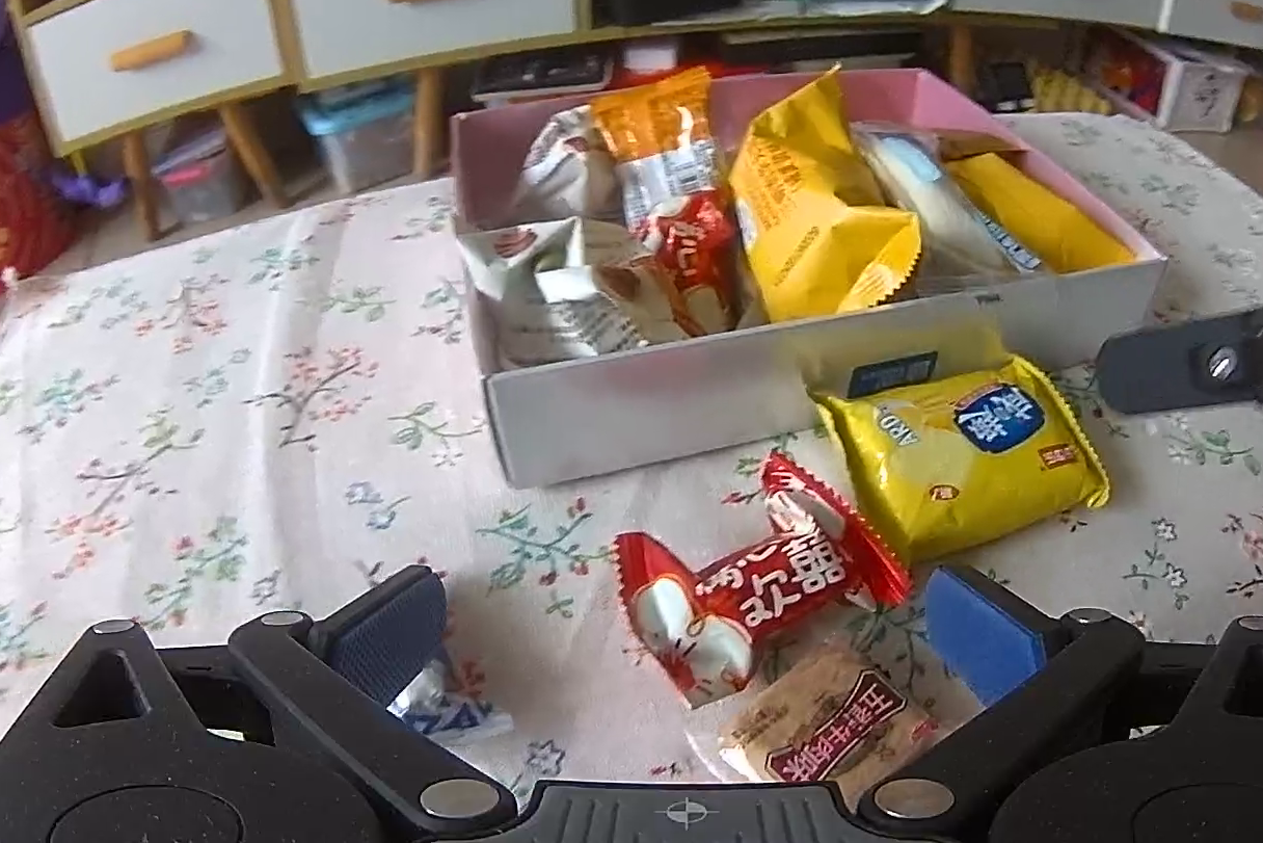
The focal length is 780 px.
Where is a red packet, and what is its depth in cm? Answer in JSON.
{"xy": [708, 626], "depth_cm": 17.5}
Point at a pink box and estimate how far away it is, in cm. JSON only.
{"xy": [679, 400], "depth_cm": 22.0}
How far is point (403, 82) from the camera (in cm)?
96.8
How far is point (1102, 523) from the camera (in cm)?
21.5
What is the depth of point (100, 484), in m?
0.23
